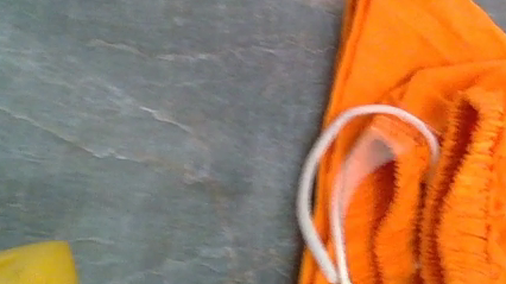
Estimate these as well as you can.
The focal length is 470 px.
Find: distance between gripper tips and the pinched orange cloth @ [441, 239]. (in centimetres) Answer in a sentence.

Distance is 18.0 centimeters.

In the direction the fingers point, how far is the white drawstring ahead of the jaws in centimetres? Tell me briefly.

Close to 9.5 centimeters.

How much do the fingers need to go left or right to get in line with the white drawstring in centimetres? Tell me briefly.

Around 1.8 centimeters to the right.

how far is the white drawstring off the gripper line vertically in the hand cam
(in centimetres) Tell me briefly.

A correction of 11.5 centimeters down.

